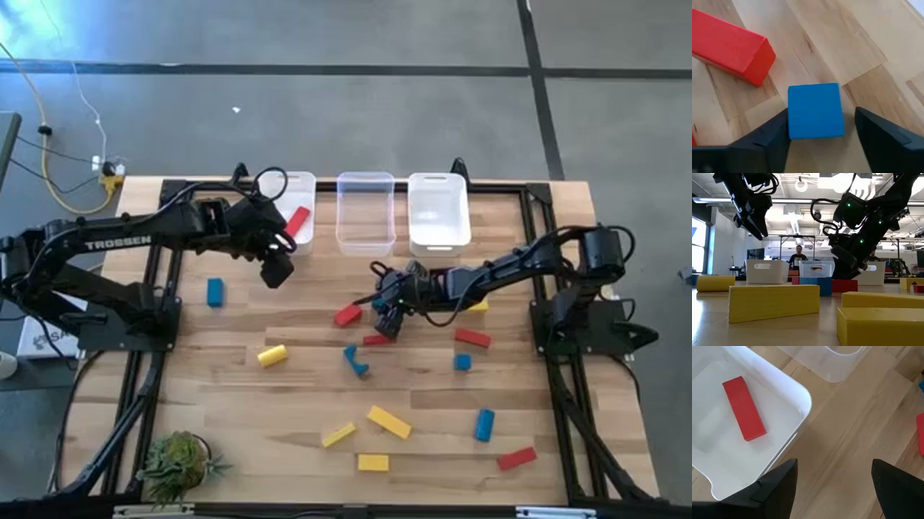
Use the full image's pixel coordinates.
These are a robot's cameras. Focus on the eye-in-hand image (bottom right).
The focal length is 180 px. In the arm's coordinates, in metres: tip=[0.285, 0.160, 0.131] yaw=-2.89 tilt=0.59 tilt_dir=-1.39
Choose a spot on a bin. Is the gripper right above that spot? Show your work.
Bin: pixel (793, 396)
Where the gripper would land: (824, 475)
Error right in the image ~ -0.042 m
Error up in the image ~ 0.097 m
Image right, in the arm's axes = (cos(yaw), sin(yaw)) = (cos(-2.89), sin(-2.89)) = (-0.969, -0.249)
Image up, in the arm's axes = (-sin(yaw), cos(yaw)) = (0.249, -0.969)
Move = error right * image right + error up * image up = -0.042 * (-0.969, -0.249) + 0.097 * (0.249, -0.969) = (0.065, -0.084) m
Goal = tip + move = (0.285, 0.160) + (0.065, -0.084) = (0.350, 0.076) m
Distance to move = sqrt(0.065**2 + (-0.084)**2) = 0.106 m
Lined up (within 0.02 m)? 0.106 >= 0.02, so no
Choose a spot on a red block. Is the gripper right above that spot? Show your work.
Red block: pixel (743, 408)
Where the gripper would land: (824, 475)
Error right in the image ~ -0.113 m
Error up in the image ~ 0.091 m
Image right, in the arm's axes = (cos(yaw), sin(yaw)) = (cos(-2.89), sin(-2.89)) = (-0.969, -0.249)
Image up, in the arm's axes = (-sin(yaw), cos(yaw)) = (0.249, -0.969)
Move = error right * image right + error up * image up = -0.113 * (-0.969, -0.249) + 0.091 * (0.249, -0.969) = (0.132, -0.060) m
Goal = tip + move = (0.285, 0.160) + (0.132, -0.060) = (0.417, 0.100) m
Distance to move = sqrt(0.132**2 + (-0.060)**2) = 0.145 m
Lined up (within 0.02 m)? 0.145 >= 0.02, so no
